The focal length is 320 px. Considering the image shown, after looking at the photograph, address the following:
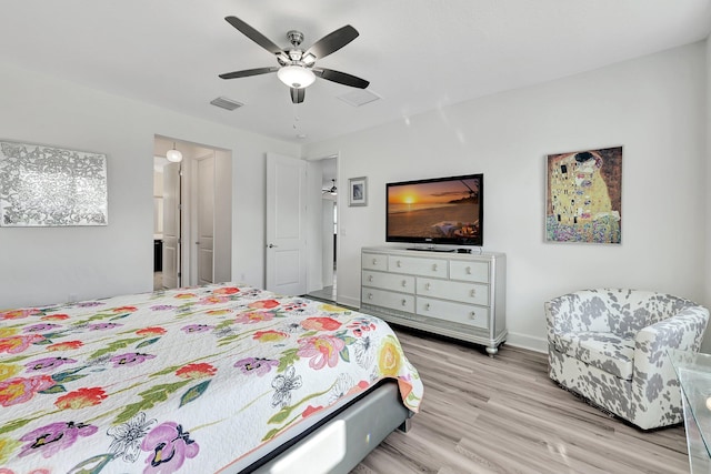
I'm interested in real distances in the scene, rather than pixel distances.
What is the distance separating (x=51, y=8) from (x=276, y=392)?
9.20ft

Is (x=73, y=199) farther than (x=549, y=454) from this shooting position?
Yes

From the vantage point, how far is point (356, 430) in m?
1.47

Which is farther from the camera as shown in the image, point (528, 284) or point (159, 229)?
point (159, 229)

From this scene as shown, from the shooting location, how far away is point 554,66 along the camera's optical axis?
274cm

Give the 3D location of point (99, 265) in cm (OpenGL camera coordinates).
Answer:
(-272, -31, -337)

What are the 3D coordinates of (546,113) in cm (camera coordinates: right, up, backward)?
(182, 118, -303)

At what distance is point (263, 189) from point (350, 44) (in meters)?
2.86

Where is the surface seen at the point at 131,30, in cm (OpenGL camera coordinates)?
(-161, 149, -229)

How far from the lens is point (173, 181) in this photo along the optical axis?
5672 millimetres

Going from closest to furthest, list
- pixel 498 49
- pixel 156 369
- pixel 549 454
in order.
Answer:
pixel 156 369
pixel 549 454
pixel 498 49

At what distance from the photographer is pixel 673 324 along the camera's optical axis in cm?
188

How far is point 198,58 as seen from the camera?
2.65 metres

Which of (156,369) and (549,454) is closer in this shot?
(156,369)

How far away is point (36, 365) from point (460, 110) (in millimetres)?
3864

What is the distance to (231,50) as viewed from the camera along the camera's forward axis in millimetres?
2525

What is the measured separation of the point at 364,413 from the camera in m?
1.52

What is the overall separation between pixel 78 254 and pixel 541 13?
452 cm

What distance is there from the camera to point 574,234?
9.41 feet

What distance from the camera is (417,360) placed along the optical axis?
2.87m

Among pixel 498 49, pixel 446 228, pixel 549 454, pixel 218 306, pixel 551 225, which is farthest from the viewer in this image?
pixel 446 228

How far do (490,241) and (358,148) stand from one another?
7.37ft

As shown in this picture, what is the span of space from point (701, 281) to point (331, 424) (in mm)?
2935
